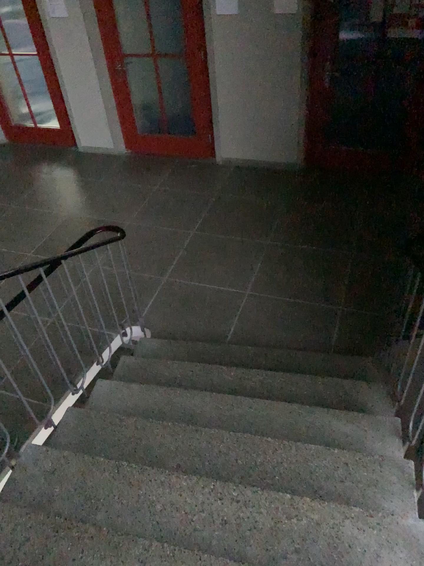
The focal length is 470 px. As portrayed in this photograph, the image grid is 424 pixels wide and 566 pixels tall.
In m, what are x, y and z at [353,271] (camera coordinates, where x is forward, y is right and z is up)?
(3.83, 1.16, 0.04)

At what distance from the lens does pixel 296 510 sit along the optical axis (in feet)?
5.66

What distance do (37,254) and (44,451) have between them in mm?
2522

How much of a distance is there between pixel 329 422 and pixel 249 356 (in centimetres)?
84

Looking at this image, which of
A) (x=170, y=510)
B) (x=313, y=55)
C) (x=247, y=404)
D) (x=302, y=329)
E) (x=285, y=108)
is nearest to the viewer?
(x=170, y=510)

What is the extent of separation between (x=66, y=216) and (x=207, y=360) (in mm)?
2565

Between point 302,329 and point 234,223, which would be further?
point 234,223

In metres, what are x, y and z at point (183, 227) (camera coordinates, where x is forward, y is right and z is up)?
(4.48, -0.26, 0.47)

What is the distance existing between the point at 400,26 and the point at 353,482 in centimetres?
379

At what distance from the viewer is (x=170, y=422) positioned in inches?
90.3

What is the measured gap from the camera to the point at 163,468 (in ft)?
6.28

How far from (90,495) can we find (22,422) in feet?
4.13

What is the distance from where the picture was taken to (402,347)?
8.90 feet

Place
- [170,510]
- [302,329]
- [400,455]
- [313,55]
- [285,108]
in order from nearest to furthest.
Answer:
[170,510], [400,455], [302,329], [313,55], [285,108]

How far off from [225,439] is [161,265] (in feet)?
7.14

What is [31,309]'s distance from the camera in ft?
7.84

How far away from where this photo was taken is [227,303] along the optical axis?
12.1ft

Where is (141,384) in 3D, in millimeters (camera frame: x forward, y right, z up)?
(2730, -404, -625)

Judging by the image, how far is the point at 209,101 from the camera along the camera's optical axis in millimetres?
4949

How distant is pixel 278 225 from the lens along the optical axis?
14.4 feet

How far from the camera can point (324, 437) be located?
2.19 m

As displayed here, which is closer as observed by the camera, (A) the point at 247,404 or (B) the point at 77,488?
(B) the point at 77,488
